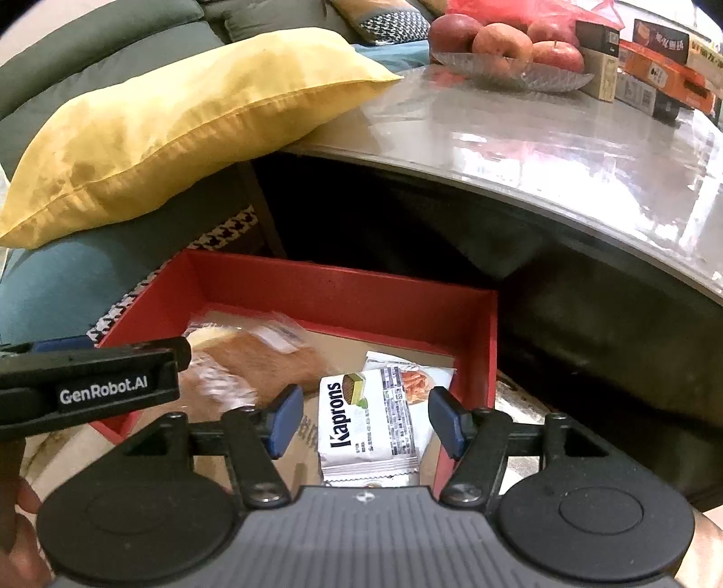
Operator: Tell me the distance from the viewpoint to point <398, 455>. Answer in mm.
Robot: roughly 181 mm
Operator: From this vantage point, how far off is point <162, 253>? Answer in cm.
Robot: roughly 27.7 cm
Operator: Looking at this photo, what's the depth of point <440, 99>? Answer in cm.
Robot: roughly 28.6 cm
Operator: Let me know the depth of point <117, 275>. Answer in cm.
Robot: roughly 24.5 cm
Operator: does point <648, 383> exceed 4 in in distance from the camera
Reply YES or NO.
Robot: YES
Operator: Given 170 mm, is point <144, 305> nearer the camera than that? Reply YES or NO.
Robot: NO
